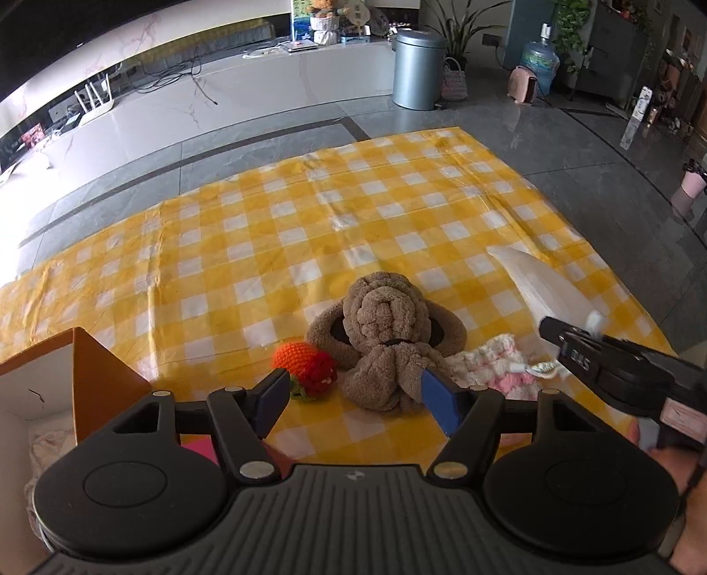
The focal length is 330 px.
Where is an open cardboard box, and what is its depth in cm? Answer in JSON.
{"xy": [89, 367], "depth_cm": 17.3}
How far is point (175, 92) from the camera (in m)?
1.08
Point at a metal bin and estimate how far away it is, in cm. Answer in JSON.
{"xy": [418, 67], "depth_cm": 123.7}
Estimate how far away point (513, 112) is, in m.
1.50
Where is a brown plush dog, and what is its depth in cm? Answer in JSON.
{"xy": [389, 336], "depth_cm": 25.2}
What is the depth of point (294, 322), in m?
0.31
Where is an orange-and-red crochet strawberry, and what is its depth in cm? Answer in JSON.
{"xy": [305, 369], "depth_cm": 24.4}
